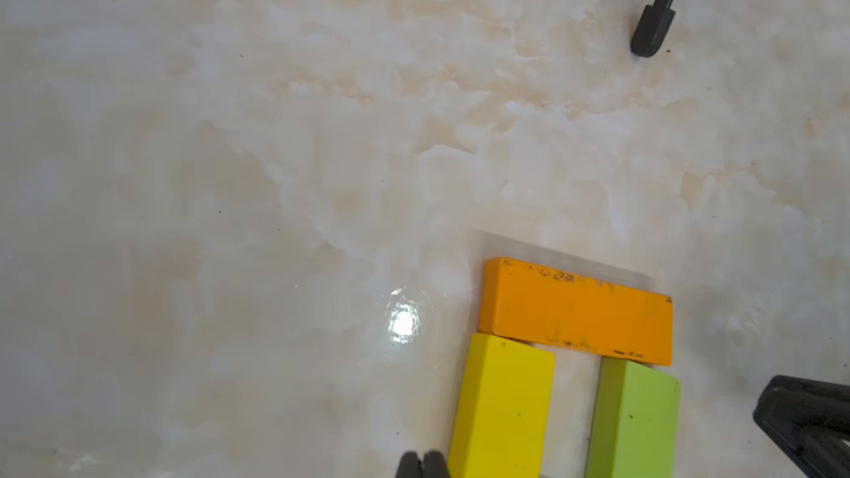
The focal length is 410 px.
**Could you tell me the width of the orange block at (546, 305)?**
0.027 m

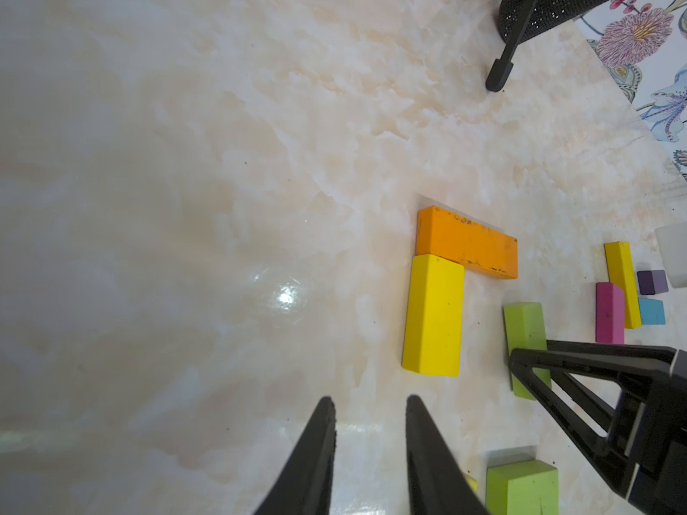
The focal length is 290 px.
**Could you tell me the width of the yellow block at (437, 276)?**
0.032 m

